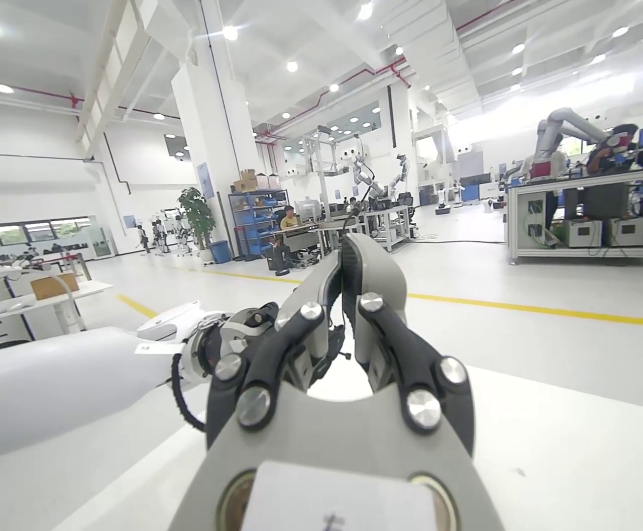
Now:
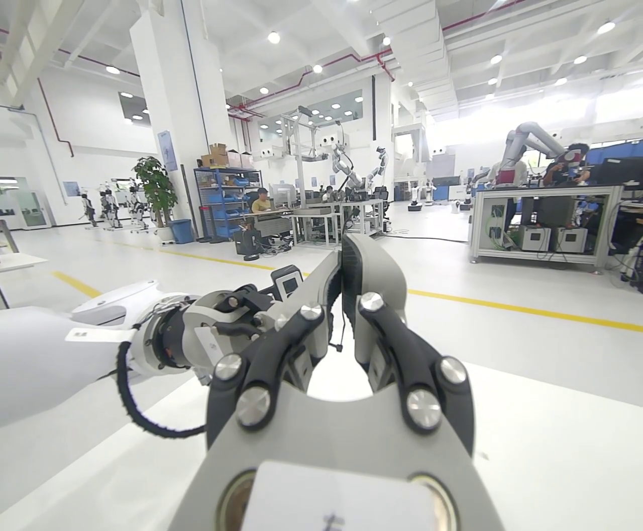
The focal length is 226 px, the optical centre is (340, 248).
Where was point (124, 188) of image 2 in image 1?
[171, 217]
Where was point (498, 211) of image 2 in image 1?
[535, 207]
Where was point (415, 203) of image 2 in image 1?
[442, 206]
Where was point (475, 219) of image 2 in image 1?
[511, 217]
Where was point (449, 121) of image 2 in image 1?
[472, 118]
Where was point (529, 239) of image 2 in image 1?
[577, 234]
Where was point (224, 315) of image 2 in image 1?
[252, 329]
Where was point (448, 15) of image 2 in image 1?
[461, 14]
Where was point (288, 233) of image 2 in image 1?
[315, 247]
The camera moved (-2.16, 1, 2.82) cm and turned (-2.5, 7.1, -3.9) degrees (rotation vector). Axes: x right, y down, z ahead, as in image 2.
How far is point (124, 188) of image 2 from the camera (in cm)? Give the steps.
In image 1: (171, 217)
Lens distortion: small
With the camera's turn undone = (171, 217) rotated by (2.5, -7.1, 3.9) degrees = (124, 189)
Disparity in y = 189 - 188 = 1 px, too small to triangulate
Depth by eye ≈ 568.9 cm
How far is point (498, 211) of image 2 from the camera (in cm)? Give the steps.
In image 1: (535, 207)
Lens distortion: small
With the camera's turn undone = (535, 207) rotated by (2.5, -7.1, 3.9) degrees = (494, 212)
Disparity in x = 494 - 498 = -4 px, too small to triangulate
Depth by eye ≈ 270.7 cm
